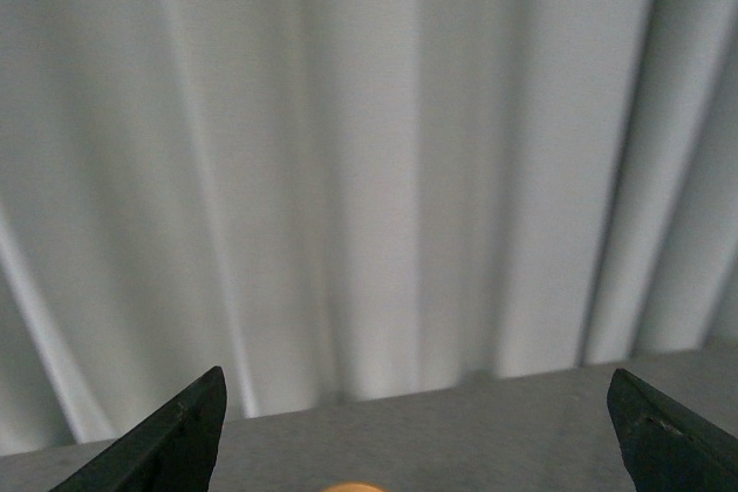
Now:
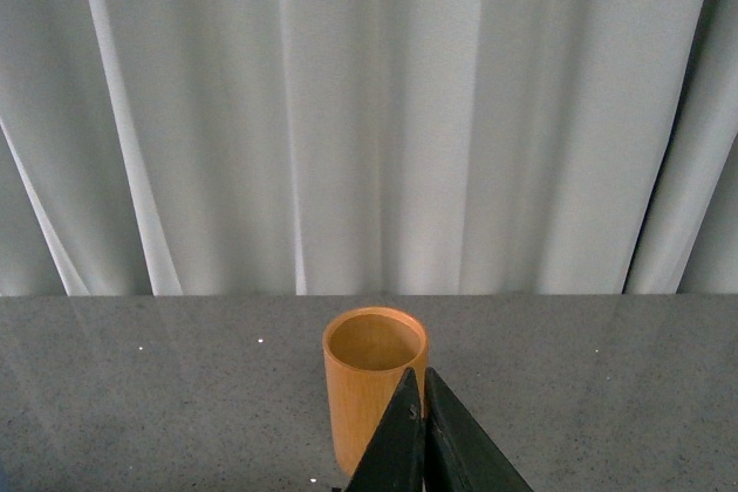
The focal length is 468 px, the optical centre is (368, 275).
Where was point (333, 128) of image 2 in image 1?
[268, 254]
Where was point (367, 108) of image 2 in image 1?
[303, 227]
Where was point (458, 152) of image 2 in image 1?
[405, 263]
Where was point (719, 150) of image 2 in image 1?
[654, 231]
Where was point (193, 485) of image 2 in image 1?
out of view
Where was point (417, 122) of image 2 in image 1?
[359, 236]
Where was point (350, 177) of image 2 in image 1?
[293, 297]
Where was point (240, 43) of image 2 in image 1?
[152, 174]
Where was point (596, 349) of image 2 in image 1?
[566, 443]
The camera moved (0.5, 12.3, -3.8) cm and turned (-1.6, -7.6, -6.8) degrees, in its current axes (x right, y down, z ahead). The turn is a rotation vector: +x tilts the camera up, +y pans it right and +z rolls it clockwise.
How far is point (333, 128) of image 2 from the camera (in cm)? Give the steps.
Same point in image 1: (268, 254)
Lens distortion: small
Corrected for the turn = (268, 254) rotated by (1.6, 7.6, 6.8) degrees = (335, 234)
Disparity in y = 234 - 128 = 106 px
Pixels from centre = 234 - 275 = -41 px
Depth = (focal length · move down - pixels from centre · move ahead) / disparity = (468 · 12.3 - (-41) · (-3.8)) / 106 = (5756.4 - 155.8) / 106 = 5600.6 / 106 = 52.8 cm
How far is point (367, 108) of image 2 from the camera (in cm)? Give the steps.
Same point in image 1: (303, 227)
Lens distortion: small
Corrected for the turn = (303, 227) rotated by (1.6, 7.6, 6.8) degrees = (372, 211)
Disparity in y = 211 - 108 = 103 px
Pixels from centre = 211 - 275 = -64 px
Depth = (focal length · move down - pixels from centre · move ahead) / disparity = (468 · 12.3 - (-64) · (-3.8)) / 103 = (5756.4 - 243.2) / 103 = 5513.2 / 103 = 53.5 cm
